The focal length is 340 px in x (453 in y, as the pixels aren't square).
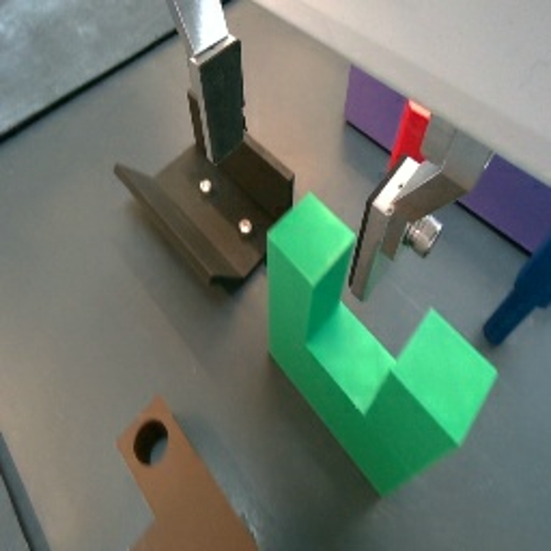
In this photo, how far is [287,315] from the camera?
0.607ft

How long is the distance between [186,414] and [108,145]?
230mm

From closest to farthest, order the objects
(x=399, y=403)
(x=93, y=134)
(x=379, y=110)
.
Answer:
(x=399, y=403), (x=379, y=110), (x=93, y=134)

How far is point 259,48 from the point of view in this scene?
0.41 metres

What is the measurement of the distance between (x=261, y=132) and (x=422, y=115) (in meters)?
0.18

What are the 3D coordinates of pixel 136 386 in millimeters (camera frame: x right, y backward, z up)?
(-92, -232, -58)

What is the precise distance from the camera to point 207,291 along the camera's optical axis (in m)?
0.26

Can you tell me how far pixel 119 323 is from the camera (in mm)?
252

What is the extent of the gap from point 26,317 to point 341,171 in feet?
0.92

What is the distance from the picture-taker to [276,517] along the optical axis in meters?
0.20

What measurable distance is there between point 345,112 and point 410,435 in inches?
10.44

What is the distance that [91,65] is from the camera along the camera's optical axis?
374 millimetres

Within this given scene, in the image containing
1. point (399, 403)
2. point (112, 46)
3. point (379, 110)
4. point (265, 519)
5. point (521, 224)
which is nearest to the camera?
point (399, 403)

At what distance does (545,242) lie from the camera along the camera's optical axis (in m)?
0.19

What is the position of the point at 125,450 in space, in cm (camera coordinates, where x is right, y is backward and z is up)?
(-8.0, -18.5, -7.3)

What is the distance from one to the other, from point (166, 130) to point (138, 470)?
256 mm

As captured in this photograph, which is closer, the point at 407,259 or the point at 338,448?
the point at 338,448

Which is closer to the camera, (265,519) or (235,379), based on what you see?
(265,519)

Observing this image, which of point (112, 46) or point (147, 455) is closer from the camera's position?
point (147, 455)

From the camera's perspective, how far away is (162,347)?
0.801 feet

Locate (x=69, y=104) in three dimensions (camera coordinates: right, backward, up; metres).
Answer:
(-0.220, -0.367, 0.141)

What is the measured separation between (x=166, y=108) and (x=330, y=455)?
305 mm

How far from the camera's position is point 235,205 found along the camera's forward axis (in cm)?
29.3
